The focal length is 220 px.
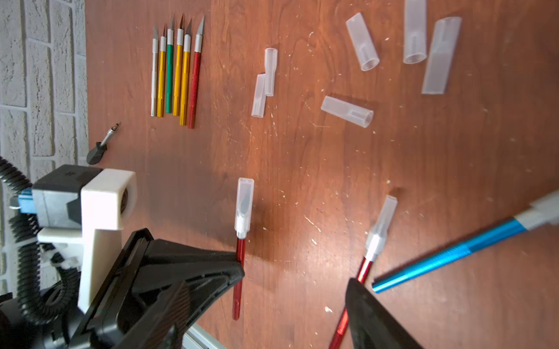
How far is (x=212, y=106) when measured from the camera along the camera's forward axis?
267 mm

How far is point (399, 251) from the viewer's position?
0.164 meters

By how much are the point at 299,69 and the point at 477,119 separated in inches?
5.26

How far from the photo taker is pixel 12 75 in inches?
18.03

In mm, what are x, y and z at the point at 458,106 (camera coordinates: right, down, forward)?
(112, -40, 142)

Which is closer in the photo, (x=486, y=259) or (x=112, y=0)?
(x=486, y=259)

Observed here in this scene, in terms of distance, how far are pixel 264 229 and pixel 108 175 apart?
0.477 feet

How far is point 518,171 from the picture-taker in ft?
0.426

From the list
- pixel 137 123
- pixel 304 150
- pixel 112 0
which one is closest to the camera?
pixel 304 150

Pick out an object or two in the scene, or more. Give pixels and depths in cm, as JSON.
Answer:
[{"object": "red carving knife", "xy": [241, 249], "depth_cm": 18.3}]

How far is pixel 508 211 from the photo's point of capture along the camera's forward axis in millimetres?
133

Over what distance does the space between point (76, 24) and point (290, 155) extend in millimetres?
744

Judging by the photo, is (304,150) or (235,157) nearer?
(304,150)

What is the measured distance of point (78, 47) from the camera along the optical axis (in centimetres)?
54.8

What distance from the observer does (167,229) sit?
13.33 inches

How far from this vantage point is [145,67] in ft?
1.161

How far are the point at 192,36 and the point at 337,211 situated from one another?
0.919 ft

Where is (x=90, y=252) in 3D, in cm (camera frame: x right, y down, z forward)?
(-12.3, 4.7, 13.4)
